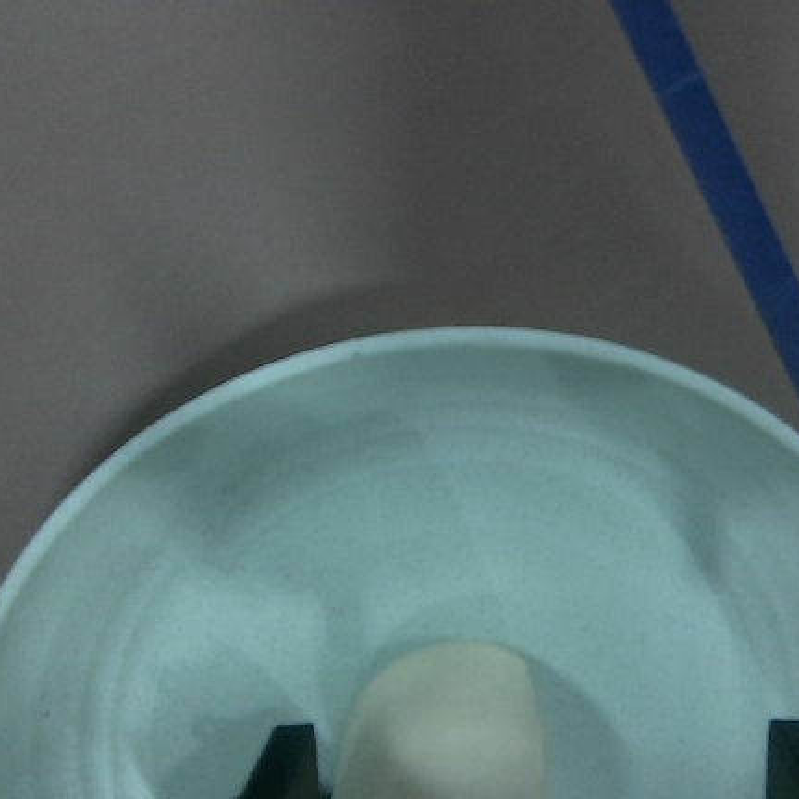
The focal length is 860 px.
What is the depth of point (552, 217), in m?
0.17
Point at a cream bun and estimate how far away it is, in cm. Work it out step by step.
Location: (439, 759)
Edge pixels: (339, 764), (544, 764)
Span in the image = 544 - 339 = 205 px
True span ≈ 4.0 cm
Depth = focal length * true span / span in the image = 860 * 4.0 / 205 = 16.8 cm
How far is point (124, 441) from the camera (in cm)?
17.3
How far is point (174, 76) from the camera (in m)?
0.16
